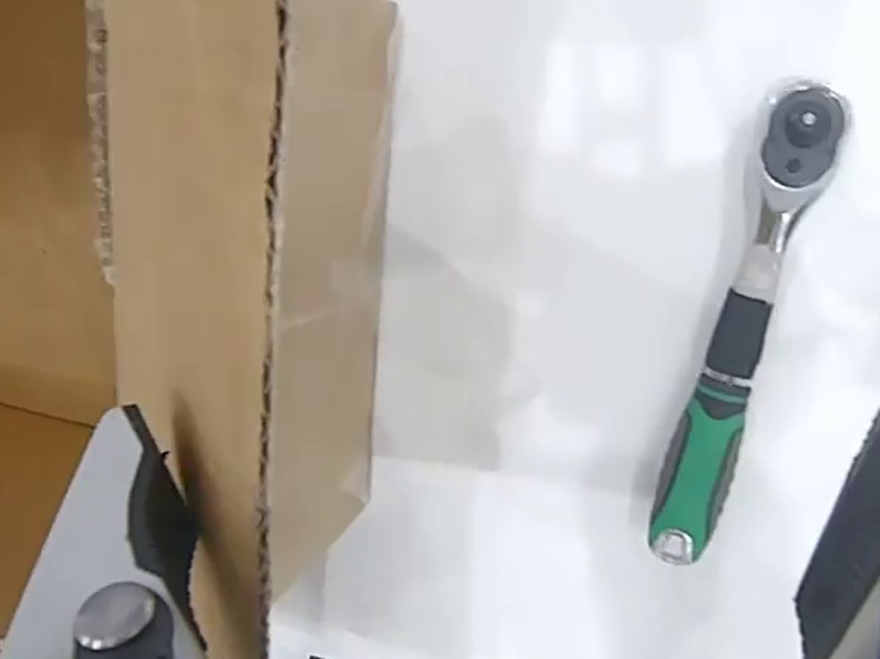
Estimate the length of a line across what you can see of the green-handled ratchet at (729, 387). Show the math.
True size ≈ 20.2 cm
Opposite edges: (679, 563), (817, 83)
Apparent size = √((817 - 679)² + (563 - 83)²) = 499 px
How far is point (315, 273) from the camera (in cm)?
27.4
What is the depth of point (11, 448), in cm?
36.3
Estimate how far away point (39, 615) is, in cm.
8.4
